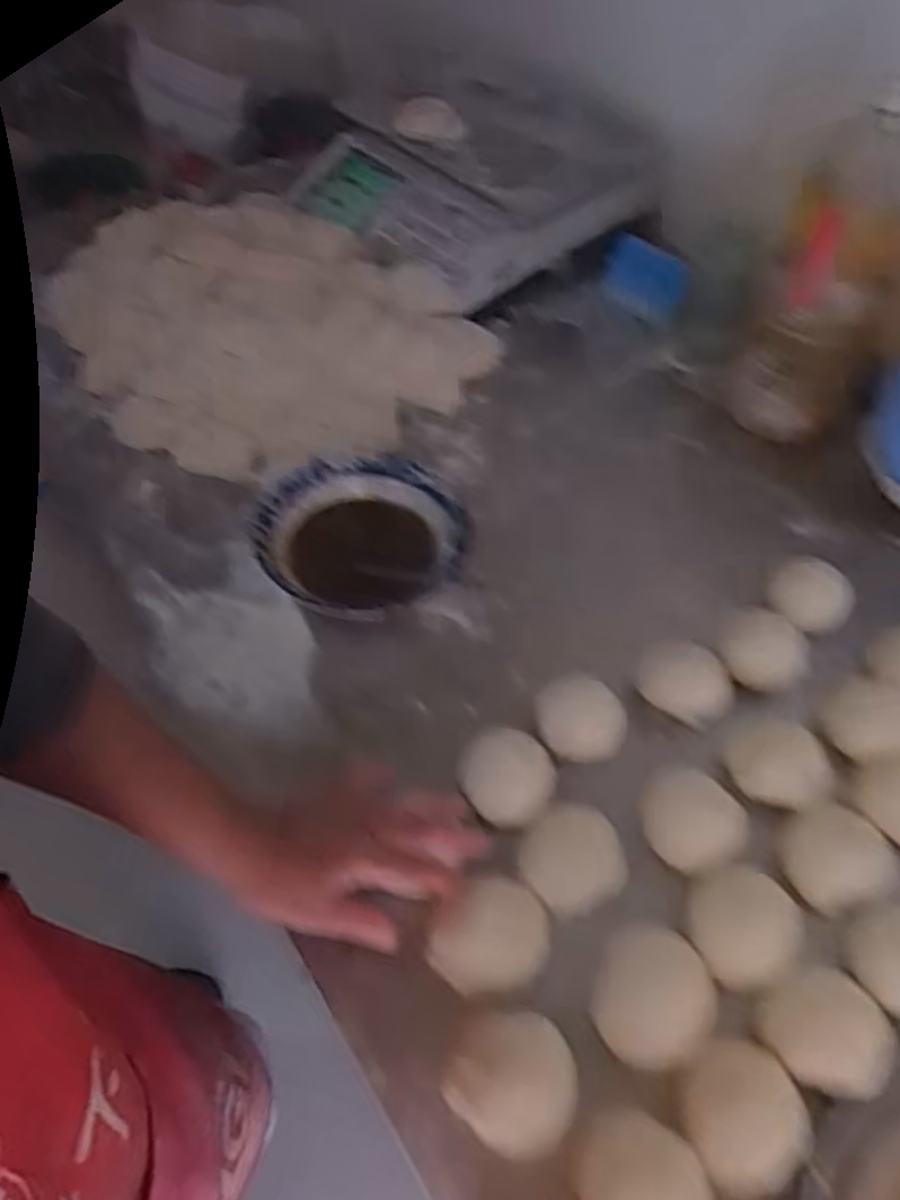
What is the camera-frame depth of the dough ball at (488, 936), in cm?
57.1
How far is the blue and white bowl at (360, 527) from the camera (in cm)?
75.5
